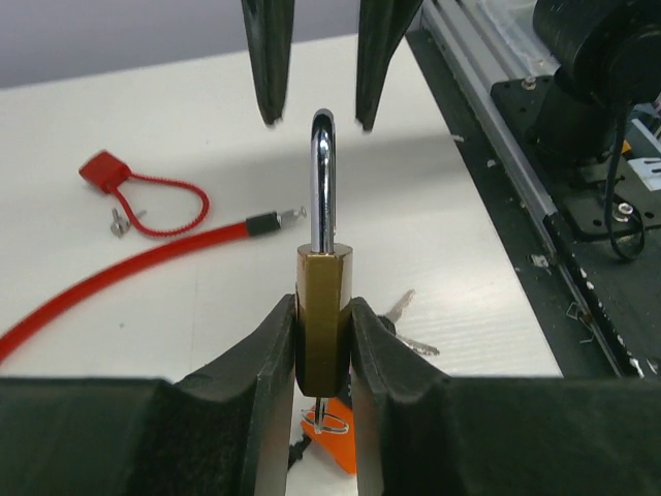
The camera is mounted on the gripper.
Operator: Which lies at the greater depth: the surface at (537, 182) or the surface at (168, 442)?
Robot: surface at (537, 182)
Operator: What is the direct line distance between the surface at (168, 442) and the surface at (208, 305) (cm)? Digits only.
Robot: 27.0
Operator: Which is the far one, the surface at (254, 361) or the surface at (420, 265)?
Robot: surface at (420, 265)
Operator: Does the surface at (208, 305) lie beyond 20 cm of the camera?
Robot: yes
Operator: How much is the distance from the surface at (537, 182) to the surface at (356, 252) (cm)? Digits only.
Robot: 16.7
